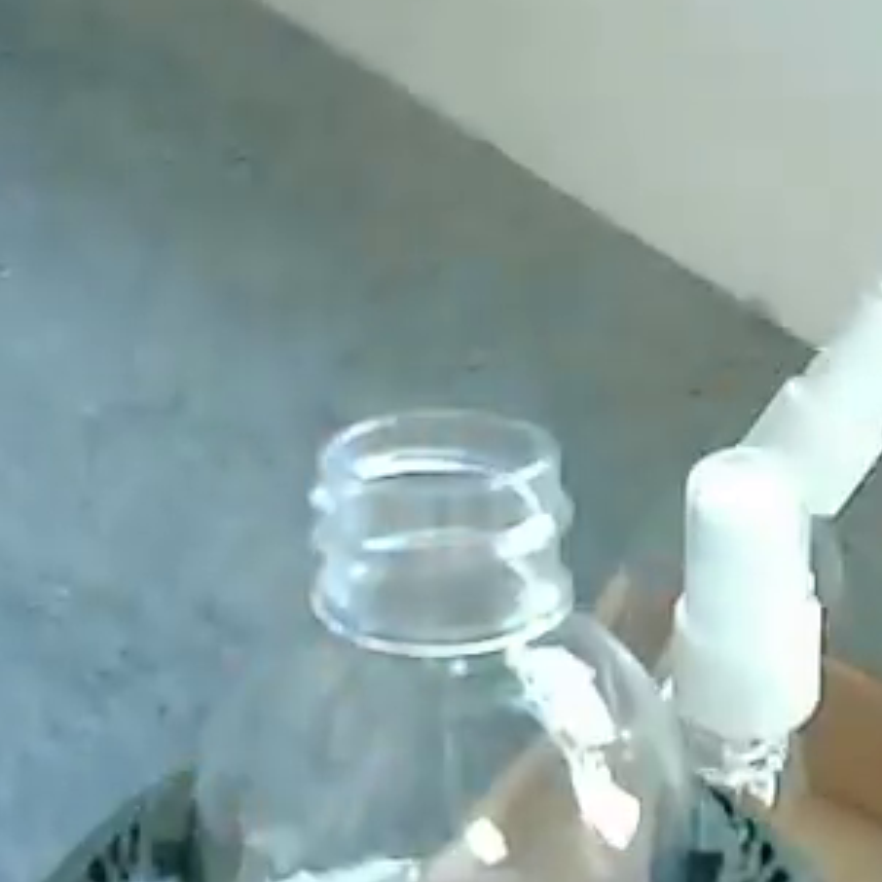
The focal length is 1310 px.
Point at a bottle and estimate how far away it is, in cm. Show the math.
Pixel: (445, 787)
Opposite edges: (202, 836), (684, 836)
Apparent span = 684 − 202 = 482 px
Actual span ≈ 4.1 cm
Depth = focal length × actual span / apparent span = 1310 × 4.1 / 482 = 11.1 cm
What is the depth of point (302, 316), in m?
0.439
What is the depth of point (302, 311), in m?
0.442
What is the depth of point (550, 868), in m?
0.108
